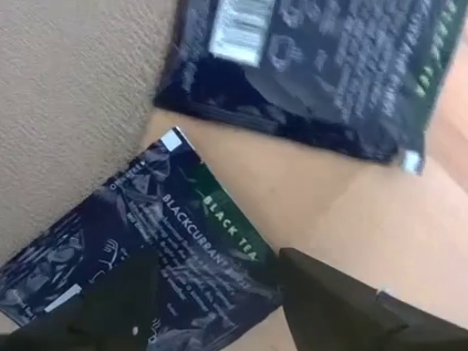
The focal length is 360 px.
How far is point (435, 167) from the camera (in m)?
0.099
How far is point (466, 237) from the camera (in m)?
0.104
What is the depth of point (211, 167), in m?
0.097
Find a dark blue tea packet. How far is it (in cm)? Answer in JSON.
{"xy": [318, 72], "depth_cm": 8.9}
